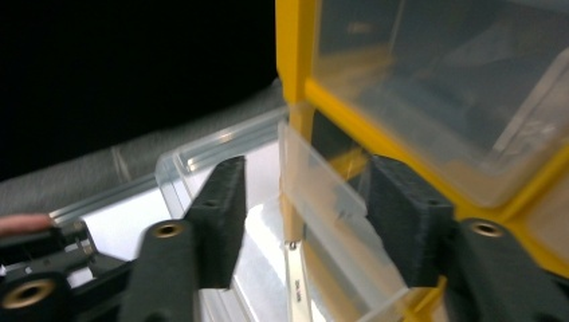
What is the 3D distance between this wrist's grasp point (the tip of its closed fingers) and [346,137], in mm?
138

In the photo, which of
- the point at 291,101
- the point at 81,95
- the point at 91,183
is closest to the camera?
the point at 291,101

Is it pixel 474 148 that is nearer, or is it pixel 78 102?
pixel 474 148

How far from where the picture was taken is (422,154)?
0.12 metres

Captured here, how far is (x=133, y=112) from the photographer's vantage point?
3.922 feet

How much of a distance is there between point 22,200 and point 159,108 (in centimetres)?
64.3

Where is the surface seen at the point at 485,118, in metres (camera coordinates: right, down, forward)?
(0.068, -0.014, 0.098)

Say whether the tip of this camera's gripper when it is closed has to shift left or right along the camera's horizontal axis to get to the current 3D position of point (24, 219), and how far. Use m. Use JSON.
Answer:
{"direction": "left", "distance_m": 0.190}

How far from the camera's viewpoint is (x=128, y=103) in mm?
1159

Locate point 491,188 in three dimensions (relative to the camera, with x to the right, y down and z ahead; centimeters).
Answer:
(7.4, 1.0, 10.3)

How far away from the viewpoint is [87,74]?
3.308 ft

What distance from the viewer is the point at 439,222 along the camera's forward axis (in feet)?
0.23

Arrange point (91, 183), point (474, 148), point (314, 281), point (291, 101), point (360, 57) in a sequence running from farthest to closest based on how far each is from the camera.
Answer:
point (91, 183) → point (314, 281) → point (291, 101) → point (360, 57) → point (474, 148)

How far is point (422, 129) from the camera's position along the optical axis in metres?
0.12

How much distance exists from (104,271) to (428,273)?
21.7 centimetres

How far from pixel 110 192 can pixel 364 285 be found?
4.071 feet

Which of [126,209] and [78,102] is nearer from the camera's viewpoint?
[126,209]

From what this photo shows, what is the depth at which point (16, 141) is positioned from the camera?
3.435ft

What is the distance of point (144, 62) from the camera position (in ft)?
3.51

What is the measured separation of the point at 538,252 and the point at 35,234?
282 mm

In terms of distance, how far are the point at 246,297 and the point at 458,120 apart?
26.4 cm

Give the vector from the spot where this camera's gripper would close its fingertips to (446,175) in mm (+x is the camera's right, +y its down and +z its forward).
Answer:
(57, -1, 5)

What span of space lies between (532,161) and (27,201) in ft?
5.03

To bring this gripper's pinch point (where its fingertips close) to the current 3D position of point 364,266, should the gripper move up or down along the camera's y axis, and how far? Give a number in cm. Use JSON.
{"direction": "down", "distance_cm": 6.5}

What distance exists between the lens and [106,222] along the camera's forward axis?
356 mm

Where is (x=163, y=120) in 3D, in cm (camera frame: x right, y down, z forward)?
(-53.7, -18.0, 129.1)

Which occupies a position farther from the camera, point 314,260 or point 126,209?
point 126,209
